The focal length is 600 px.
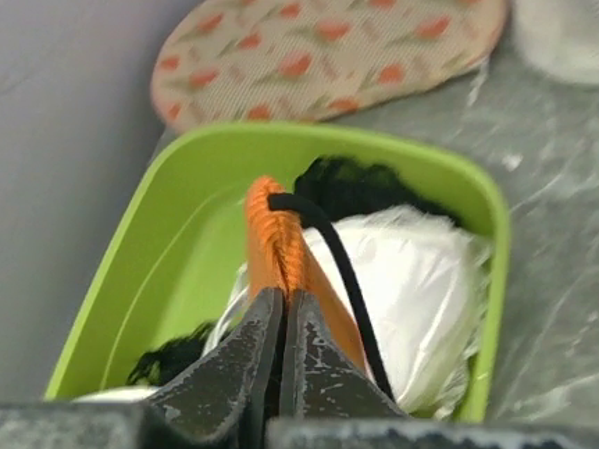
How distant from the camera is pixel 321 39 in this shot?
0.511m

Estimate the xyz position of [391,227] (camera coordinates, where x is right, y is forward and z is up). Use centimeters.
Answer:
(6.2, 40.4, -0.2)

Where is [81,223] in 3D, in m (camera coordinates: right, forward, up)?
(-0.196, 0.545, 0.001)

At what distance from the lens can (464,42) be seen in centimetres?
48.6

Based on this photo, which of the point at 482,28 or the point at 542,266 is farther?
the point at 482,28

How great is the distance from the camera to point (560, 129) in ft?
1.562

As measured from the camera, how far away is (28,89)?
1.532 feet

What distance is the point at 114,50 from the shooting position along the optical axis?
0.541 m

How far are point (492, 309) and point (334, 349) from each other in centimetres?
27.8

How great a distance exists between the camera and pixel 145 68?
580mm

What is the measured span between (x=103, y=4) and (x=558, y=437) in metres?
0.554

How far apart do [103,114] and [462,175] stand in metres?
0.326

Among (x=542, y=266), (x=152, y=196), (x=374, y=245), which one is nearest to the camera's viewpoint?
(x=374, y=245)

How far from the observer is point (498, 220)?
37.7 centimetres

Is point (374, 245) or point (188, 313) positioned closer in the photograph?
point (374, 245)

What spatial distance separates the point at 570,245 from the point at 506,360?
100 millimetres

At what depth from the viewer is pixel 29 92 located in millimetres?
469

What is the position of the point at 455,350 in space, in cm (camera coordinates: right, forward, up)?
(9.8, 37.3, -7.9)

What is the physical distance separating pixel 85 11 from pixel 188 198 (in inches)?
6.95

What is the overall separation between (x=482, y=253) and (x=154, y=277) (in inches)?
10.14

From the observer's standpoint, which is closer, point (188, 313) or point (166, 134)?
point (188, 313)

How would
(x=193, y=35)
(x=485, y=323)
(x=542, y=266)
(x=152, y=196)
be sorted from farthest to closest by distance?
(x=193, y=35), (x=152, y=196), (x=542, y=266), (x=485, y=323)

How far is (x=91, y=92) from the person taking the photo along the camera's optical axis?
0.526 m
